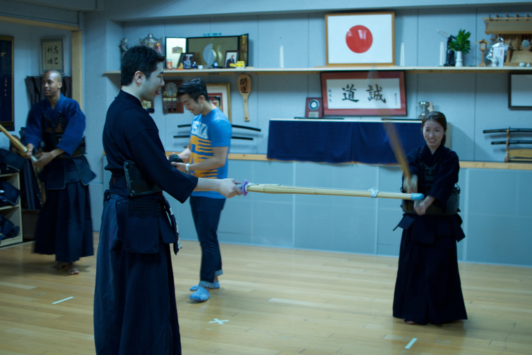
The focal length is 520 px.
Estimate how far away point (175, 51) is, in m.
6.020
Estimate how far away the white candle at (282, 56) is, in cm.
550.8
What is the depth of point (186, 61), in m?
5.895
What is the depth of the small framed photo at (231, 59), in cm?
575.8
